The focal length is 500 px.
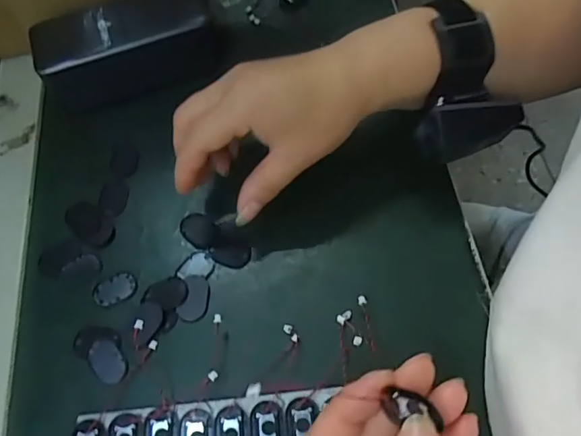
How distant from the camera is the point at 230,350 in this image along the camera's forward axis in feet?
0.988

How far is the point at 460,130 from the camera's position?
0.990ft

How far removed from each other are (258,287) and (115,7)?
23.8 centimetres

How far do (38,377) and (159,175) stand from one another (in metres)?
0.153

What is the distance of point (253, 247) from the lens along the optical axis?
0.331 metres

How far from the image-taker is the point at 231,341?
30.4 centimetres

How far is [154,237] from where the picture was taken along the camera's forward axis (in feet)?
1.116

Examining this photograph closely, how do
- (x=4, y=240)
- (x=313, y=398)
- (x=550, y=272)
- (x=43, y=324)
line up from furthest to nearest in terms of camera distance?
(x=4, y=240) → (x=43, y=324) → (x=313, y=398) → (x=550, y=272)

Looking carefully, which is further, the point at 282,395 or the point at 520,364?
the point at 282,395

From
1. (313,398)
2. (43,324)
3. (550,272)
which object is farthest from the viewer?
(43,324)

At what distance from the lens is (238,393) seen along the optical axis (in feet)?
0.942

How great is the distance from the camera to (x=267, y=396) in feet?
0.933

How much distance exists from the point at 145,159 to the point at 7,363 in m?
0.161

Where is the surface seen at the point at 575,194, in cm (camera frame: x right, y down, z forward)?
(13.7, -1.1, 24.0)

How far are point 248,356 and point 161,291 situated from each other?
70mm

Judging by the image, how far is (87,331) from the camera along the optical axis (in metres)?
0.311

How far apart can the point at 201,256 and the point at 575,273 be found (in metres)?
0.214

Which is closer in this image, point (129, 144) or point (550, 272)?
point (550, 272)

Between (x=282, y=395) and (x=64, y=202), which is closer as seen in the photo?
(x=282, y=395)

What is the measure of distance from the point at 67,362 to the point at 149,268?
0.073 m

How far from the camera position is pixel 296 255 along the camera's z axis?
327 mm

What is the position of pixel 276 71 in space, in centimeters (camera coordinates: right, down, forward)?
(-0.8, -8.2, 28.0)

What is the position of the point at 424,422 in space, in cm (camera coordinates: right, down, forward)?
(4.9, 7.4, 18.2)
